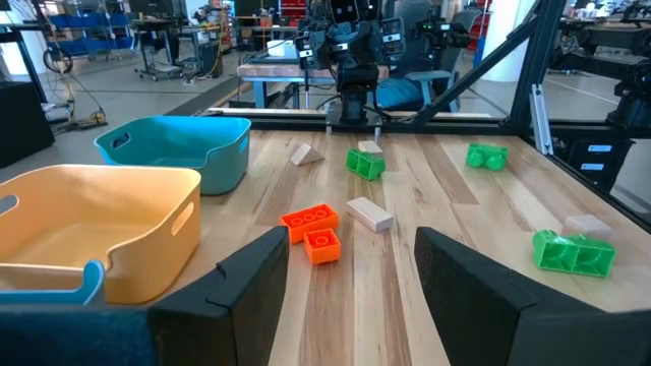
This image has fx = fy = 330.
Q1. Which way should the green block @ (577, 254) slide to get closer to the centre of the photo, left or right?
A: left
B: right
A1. A

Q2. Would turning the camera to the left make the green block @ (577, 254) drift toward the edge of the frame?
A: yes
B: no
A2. A

